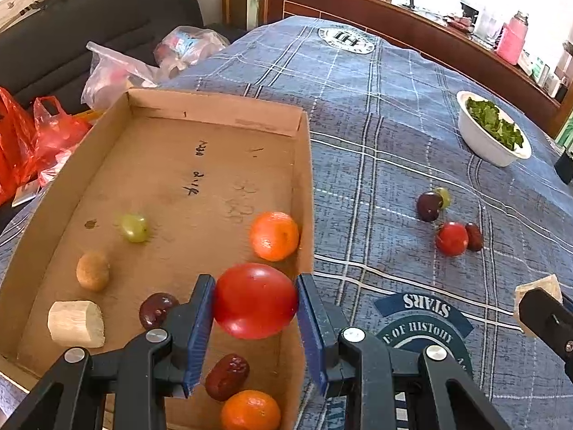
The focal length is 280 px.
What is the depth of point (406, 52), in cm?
49.9
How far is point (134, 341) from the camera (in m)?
0.075
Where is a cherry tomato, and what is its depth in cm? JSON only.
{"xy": [256, 300], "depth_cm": 10.4}
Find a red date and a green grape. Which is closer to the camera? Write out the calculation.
Red date: pixel (223, 382), depth ≈ 14.2 cm
Green grape: pixel (135, 228), depth ≈ 19.7 cm
Compare the depths: 14.2 < 19.7
Closer to the camera: red date
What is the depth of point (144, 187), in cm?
24.3
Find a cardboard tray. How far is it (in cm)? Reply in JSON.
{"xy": [142, 158], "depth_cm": 26.4}
